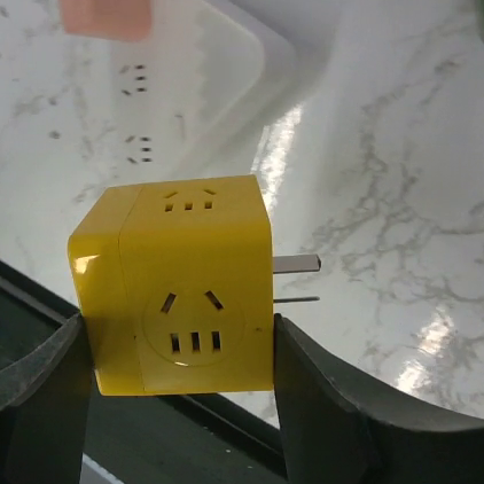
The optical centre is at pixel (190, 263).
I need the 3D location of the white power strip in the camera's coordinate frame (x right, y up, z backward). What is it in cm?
1.0, 10.2, -23.3
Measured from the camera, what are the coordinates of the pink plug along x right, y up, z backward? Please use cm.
-4.3, 12.9, -22.9
